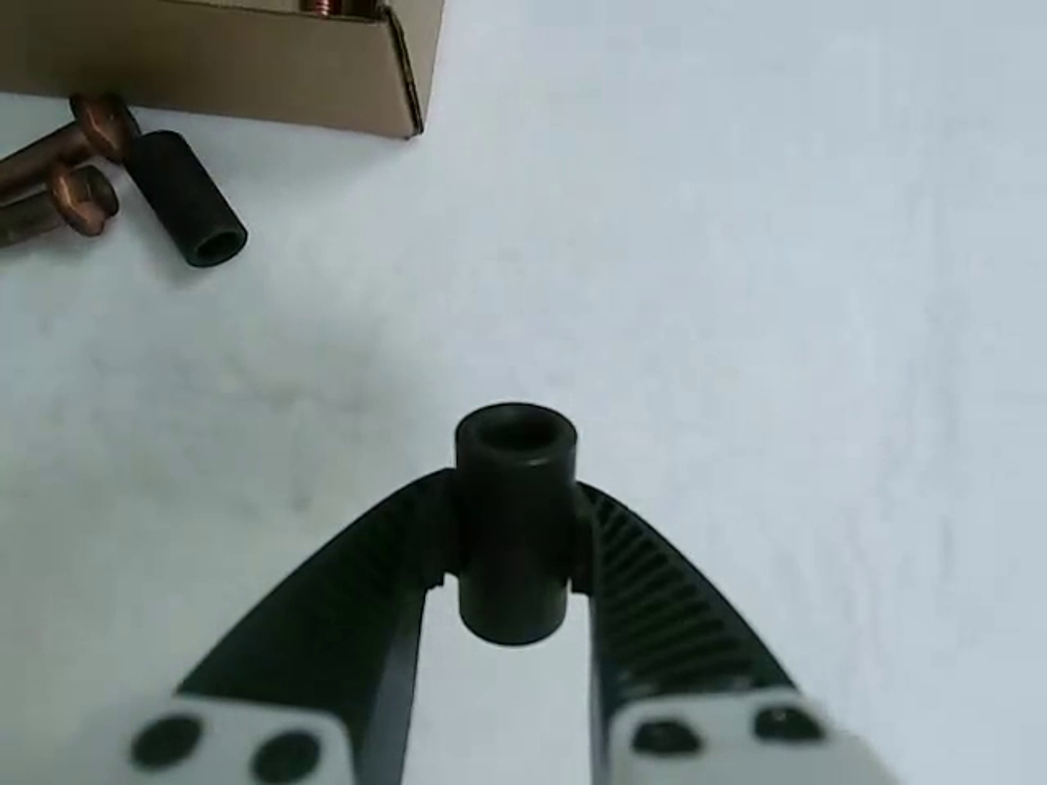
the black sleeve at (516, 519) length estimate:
44 mm
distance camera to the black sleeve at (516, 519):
121 mm
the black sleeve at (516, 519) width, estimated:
21 mm
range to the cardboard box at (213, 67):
199 mm
